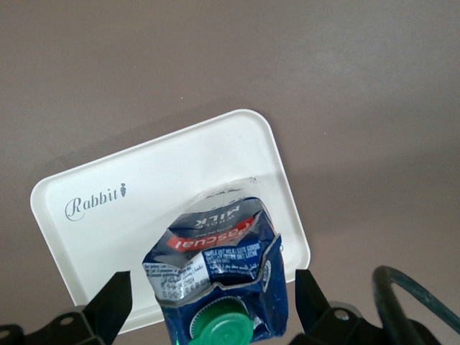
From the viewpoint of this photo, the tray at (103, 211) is 13.4 inches away.
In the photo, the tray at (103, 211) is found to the left of the gripper.
